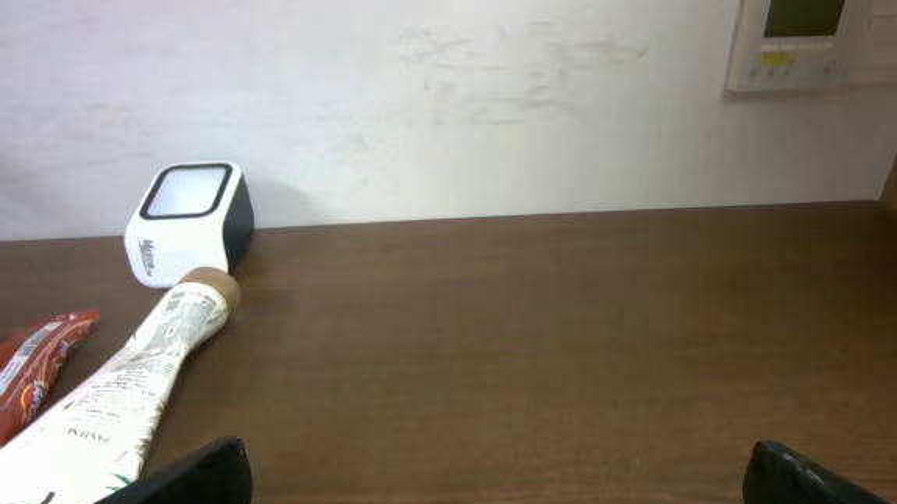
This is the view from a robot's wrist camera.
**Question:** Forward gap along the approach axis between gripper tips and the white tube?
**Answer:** approx. 14.0 centimeters

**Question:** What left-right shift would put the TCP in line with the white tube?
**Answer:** left 23.7 centimeters

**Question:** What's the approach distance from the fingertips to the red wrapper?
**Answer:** approx. 23.8 centimeters

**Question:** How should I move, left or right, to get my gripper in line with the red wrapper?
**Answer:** left

